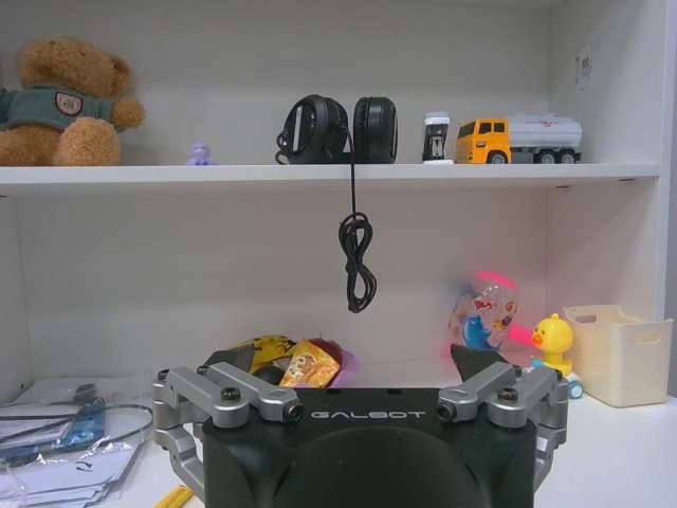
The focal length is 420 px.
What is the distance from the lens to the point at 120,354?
710mm

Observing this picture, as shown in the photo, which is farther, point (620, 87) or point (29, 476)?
point (620, 87)

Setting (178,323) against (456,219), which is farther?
(456,219)

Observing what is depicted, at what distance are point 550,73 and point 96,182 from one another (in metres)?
0.812

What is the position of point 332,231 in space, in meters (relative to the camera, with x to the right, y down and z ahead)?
(-0.001, -0.047, 0.751)

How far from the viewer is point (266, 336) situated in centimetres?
68.3

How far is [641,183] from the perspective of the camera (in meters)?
0.621

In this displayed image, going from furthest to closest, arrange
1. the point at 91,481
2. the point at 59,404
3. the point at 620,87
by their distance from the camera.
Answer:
the point at 620,87
the point at 59,404
the point at 91,481

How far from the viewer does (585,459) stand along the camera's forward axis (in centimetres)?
46.8

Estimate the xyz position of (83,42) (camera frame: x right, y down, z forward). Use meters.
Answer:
(-0.362, -0.311, 0.594)

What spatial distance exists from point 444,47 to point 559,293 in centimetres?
51.9

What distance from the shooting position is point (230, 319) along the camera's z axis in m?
0.735

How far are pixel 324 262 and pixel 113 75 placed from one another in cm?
45.0

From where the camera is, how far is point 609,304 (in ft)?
2.260

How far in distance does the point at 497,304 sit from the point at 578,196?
0.825 feet

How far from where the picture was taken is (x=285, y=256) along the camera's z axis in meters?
0.742

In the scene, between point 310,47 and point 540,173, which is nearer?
point 540,173

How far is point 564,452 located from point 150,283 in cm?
65.4

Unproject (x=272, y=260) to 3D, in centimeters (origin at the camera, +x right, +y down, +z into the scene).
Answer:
(-10.8, 0.6, 73.9)

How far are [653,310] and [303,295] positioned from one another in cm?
55.3

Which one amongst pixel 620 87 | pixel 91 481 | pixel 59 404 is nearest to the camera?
pixel 91 481

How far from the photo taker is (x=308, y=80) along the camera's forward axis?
72.6cm

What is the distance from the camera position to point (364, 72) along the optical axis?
0.741 m
